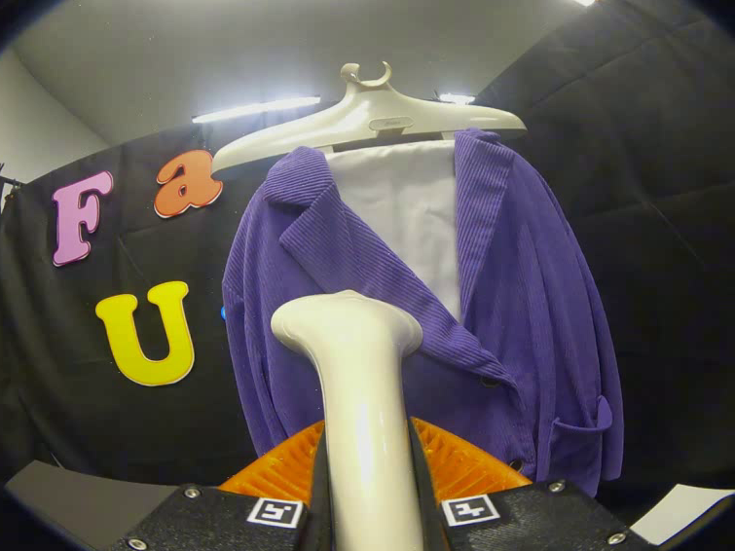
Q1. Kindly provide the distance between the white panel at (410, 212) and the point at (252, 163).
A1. About 18.0 cm, straight-line.

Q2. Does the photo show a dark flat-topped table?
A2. No.

